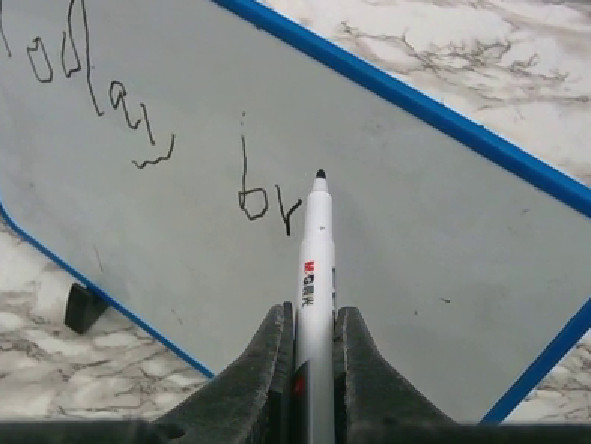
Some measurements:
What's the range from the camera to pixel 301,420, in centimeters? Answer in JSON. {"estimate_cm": 11.0}
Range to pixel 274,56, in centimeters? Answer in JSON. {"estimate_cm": 19.3}
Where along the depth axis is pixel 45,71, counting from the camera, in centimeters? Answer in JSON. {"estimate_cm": 27.1}
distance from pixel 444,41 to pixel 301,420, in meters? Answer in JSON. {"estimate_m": 0.462}
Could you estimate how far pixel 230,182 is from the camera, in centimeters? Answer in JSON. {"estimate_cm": 23.6}
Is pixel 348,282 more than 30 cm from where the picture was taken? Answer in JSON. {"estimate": false}
